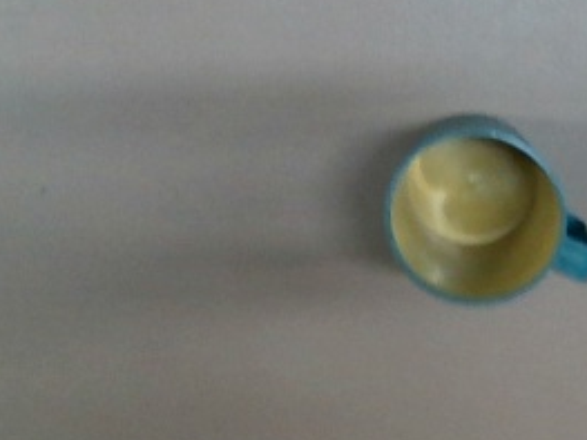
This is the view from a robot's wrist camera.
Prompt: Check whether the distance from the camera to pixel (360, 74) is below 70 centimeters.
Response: yep

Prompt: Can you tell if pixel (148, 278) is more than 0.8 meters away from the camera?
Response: nope

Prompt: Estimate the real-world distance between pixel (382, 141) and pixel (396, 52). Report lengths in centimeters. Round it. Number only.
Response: 5

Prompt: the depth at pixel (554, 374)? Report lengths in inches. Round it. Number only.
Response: 20

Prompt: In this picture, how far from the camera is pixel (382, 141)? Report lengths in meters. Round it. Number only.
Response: 0.49

